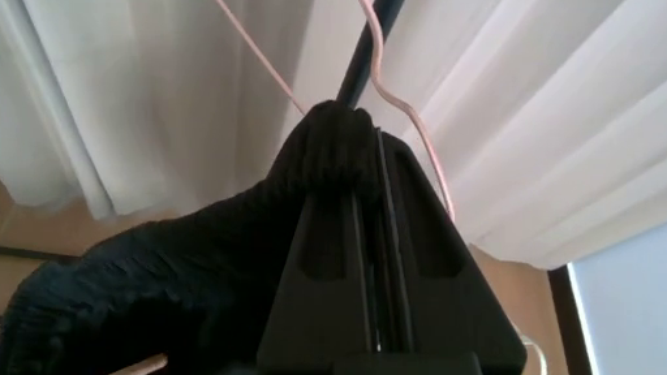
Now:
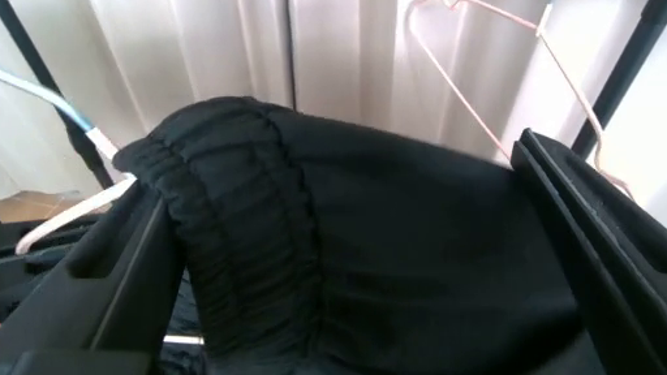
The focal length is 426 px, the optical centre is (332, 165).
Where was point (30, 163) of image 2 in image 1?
out of view
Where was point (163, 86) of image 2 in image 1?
out of view
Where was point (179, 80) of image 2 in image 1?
out of view
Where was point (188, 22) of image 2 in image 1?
out of view
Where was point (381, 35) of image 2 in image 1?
out of view
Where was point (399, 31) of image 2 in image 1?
out of view
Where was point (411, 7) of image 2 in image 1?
out of view
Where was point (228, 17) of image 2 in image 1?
out of view
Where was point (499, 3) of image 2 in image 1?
out of view
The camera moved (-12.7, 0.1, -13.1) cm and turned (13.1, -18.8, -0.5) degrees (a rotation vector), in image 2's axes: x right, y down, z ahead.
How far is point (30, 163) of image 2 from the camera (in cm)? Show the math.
Match in image 1: out of view, so can't triangulate
Estimated depth ≈ 142.7 cm
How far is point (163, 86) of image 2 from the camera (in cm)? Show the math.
Match in image 1: out of view, so can't triangulate
Estimated depth ≈ 91.2 cm
